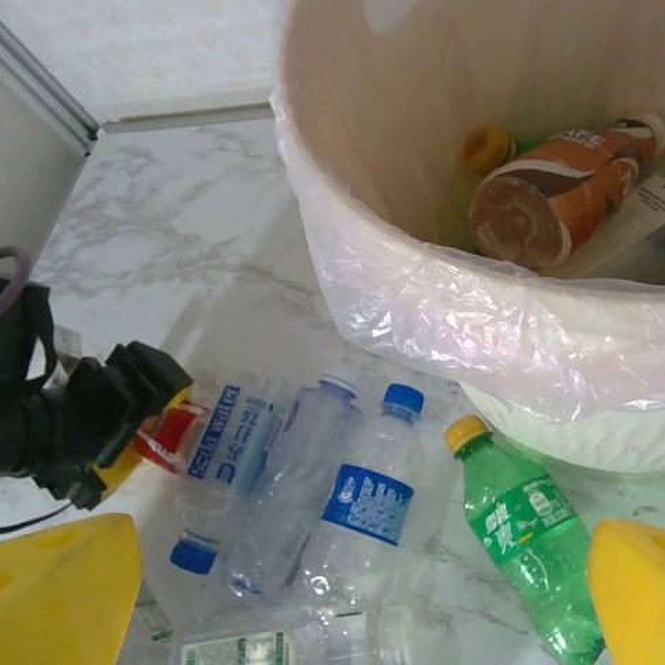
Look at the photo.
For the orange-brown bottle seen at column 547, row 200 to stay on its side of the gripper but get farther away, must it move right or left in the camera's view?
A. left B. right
B
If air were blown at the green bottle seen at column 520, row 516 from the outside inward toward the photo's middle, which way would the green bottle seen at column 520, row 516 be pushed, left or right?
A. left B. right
A
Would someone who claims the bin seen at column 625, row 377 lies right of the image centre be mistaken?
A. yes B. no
B
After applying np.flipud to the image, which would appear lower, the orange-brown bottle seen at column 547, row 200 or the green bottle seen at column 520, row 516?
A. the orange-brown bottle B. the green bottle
A
